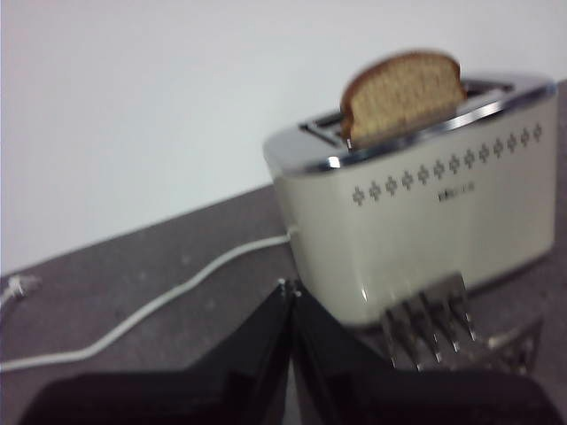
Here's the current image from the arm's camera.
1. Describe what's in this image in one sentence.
A cream toaster with a slice of bread sticking out of the top sits on a dark surface with a white cord running off to the left, and dark gripper fingers show at the bottom.
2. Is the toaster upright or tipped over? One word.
Upright
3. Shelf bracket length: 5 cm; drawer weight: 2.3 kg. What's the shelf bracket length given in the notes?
5 cm
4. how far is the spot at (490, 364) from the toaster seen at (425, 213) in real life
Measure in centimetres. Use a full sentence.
The 3D distance between the toaster seen at (425, 213) and the spot at (490, 364) comes to 12.7 centimeters.
